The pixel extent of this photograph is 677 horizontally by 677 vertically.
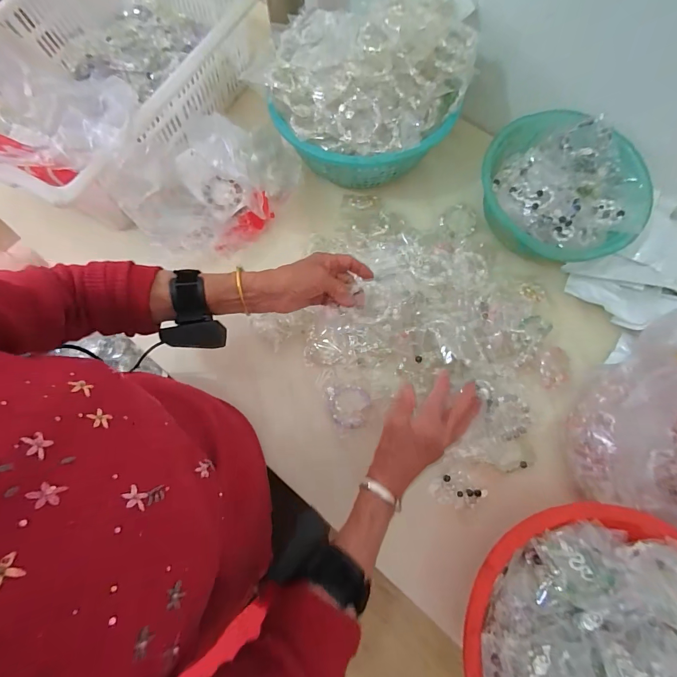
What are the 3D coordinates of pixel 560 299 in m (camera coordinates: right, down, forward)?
(0.355, -0.062, 0.532)

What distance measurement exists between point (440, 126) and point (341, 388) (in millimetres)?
421

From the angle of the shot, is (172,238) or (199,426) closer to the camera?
(199,426)

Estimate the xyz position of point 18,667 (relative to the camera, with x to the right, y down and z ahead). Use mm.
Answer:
(-128, 131, 133)

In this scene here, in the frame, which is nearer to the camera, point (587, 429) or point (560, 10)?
point (587, 429)

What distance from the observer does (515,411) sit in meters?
0.463

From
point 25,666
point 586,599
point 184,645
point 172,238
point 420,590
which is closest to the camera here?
point 25,666

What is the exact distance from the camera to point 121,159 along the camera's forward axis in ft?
1.432

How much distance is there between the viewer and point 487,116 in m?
0.661

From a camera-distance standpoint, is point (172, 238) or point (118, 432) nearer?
point (118, 432)

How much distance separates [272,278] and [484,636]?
442mm

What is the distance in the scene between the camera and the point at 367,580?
0.309 meters

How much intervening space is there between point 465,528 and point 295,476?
23.7 centimetres

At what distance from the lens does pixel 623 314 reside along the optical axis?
50.8 centimetres

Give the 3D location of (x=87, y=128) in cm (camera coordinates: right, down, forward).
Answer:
(-31.4, -26.3, 41.7)

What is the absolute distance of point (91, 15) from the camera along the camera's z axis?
0.610 m

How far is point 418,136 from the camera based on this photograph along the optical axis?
0.499m

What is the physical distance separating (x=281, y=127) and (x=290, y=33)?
0.160 meters

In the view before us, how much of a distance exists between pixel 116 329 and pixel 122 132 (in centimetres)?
27.4

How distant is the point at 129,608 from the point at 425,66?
0.665m

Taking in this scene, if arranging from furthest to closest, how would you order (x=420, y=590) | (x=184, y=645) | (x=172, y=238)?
(x=172, y=238), (x=420, y=590), (x=184, y=645)

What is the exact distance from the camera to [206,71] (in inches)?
21.78

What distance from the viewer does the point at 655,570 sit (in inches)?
14.28
